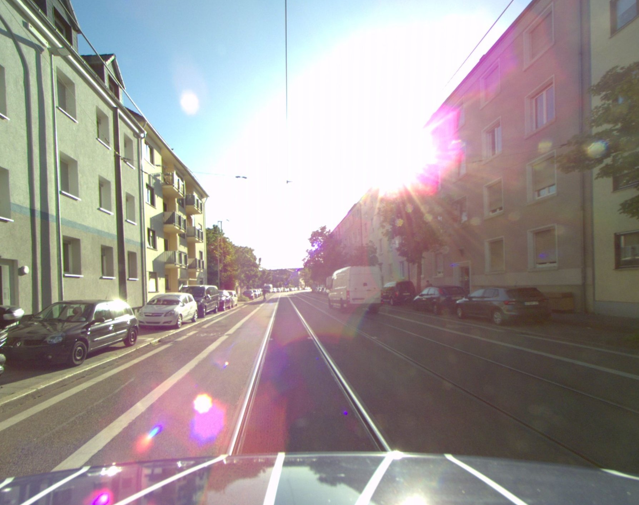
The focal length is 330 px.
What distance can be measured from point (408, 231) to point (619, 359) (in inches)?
589

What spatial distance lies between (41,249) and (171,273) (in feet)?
48.2

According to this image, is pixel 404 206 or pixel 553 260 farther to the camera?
pixel 404 206

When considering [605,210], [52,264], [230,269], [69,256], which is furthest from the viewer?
[230,269]

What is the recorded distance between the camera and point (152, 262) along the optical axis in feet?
63.8

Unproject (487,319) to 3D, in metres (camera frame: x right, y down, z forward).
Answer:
(6.42, 2.68, 13.34)

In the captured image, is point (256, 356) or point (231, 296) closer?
point (256, 356)

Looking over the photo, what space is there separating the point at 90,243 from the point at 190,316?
519cm

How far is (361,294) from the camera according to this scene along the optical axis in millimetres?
16272

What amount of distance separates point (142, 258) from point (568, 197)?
2056cm

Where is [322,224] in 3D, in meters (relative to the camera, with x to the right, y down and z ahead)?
(0.12, -5.73, 70.85)

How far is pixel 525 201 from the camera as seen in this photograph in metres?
17.3

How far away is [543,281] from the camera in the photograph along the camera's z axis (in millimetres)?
15947

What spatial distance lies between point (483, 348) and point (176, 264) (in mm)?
19519

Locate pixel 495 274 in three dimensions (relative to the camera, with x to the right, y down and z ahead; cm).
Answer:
(950, 131, 1926)

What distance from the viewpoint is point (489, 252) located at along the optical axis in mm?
20026

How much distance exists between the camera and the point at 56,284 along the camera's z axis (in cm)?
1041

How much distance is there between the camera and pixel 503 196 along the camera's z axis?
19.2 m

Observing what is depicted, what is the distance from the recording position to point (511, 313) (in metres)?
12.3

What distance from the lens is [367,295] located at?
53.4 ft

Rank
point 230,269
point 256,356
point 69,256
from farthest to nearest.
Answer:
point 230,269, point 69,256, point 256,356

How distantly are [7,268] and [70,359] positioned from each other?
16.9 feet

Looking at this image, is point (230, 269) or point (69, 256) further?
point (230, 269)
